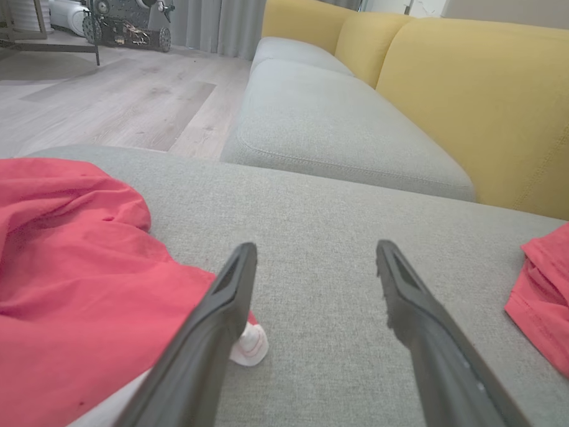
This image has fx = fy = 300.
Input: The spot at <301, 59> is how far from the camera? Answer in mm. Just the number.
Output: 1623
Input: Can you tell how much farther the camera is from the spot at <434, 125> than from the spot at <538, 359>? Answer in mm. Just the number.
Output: 712
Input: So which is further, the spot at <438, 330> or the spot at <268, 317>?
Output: spot at <268, 317>
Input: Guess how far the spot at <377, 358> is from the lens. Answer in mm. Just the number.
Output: 194
